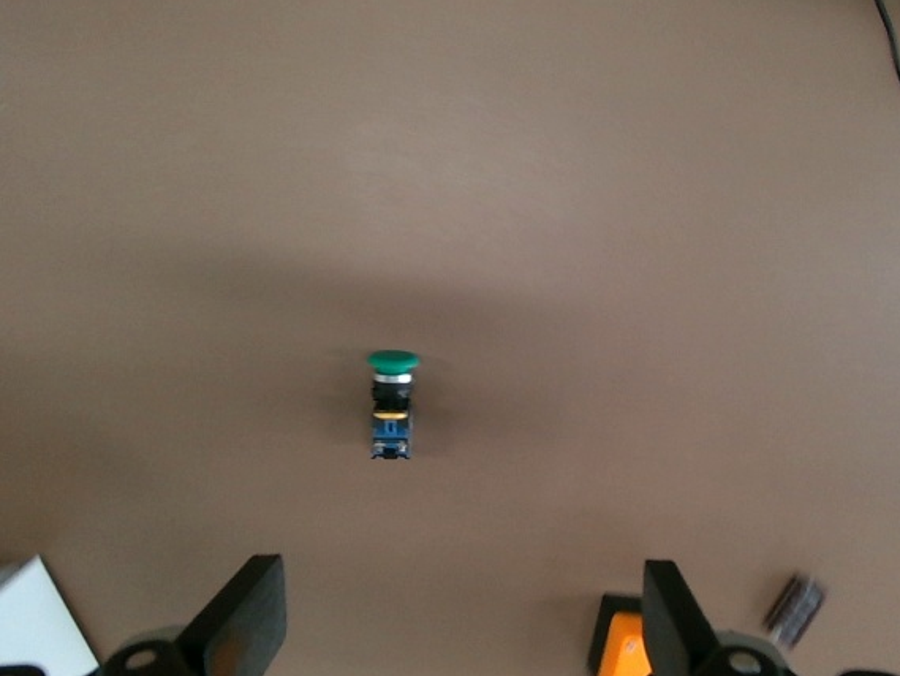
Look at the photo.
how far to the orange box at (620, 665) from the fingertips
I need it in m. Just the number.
0.399

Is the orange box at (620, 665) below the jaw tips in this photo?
yes

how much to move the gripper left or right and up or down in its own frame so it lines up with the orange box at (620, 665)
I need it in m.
right by 0.104; down by 0.233

